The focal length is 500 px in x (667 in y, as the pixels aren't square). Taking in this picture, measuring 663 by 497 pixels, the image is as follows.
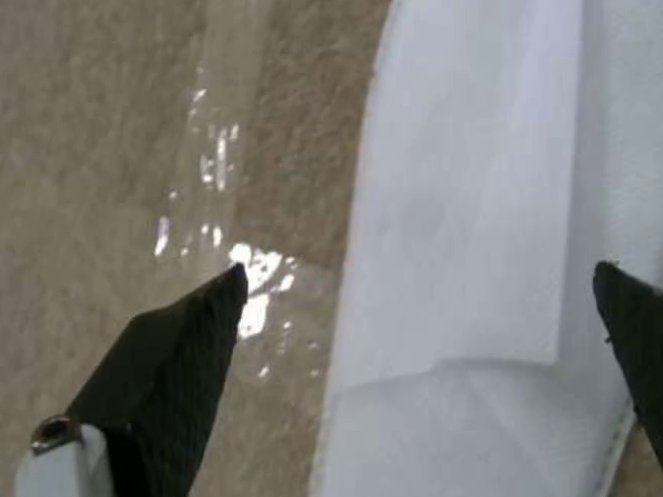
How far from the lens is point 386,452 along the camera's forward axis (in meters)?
0.158

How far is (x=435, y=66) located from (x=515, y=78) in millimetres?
27

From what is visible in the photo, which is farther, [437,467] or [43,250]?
[43,250]

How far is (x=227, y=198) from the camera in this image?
0.715 ft

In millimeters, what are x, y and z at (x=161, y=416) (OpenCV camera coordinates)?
(-31, 23, 92)

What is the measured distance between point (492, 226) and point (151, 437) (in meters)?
0.105

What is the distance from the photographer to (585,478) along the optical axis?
130 millimetres

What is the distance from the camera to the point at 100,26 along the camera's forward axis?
28.9cm

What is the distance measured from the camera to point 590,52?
13.8 centimetres

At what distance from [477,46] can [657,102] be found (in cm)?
5.4

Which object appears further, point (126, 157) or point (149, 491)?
point (126, 157)

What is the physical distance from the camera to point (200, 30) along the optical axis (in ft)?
0.791

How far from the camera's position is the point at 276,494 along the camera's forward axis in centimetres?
18.5

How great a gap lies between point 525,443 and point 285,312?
0.096 meters

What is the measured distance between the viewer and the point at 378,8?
18.5 centimetres

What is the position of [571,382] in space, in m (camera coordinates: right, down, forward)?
(0.069, 0.029, 0.134)

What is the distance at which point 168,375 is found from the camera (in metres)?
0.096

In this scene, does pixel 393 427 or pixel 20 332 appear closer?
pixel 393 427

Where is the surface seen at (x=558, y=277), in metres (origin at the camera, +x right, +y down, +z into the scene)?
(0.066, 0.006, 0.138)

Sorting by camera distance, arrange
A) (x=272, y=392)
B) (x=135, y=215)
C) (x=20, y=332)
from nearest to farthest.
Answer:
(x=272, y=392), (x=135, y=215), (x=20, y=332)

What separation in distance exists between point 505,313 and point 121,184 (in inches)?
7.89

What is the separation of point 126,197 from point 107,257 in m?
0.025

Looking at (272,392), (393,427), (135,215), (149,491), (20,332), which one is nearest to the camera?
(149,491)
